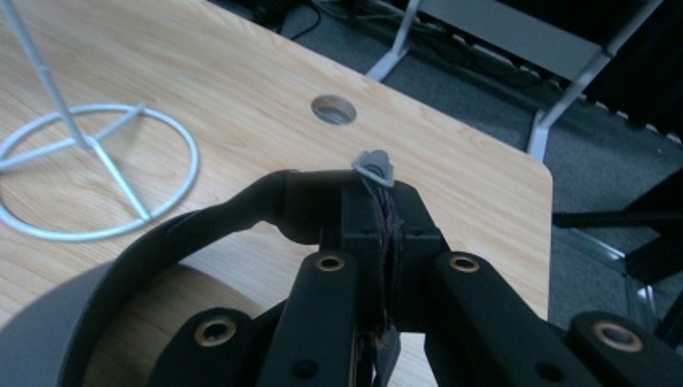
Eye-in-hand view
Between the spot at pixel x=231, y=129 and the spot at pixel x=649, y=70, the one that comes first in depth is the spot at pixel x=231, y=129.
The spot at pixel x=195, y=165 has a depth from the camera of 11 inches.
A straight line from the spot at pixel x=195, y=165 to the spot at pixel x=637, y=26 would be 61 inches long.
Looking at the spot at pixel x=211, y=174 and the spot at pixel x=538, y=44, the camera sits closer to the spot at pixel x=211, y=174.
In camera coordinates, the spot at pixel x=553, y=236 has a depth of 48 inches.
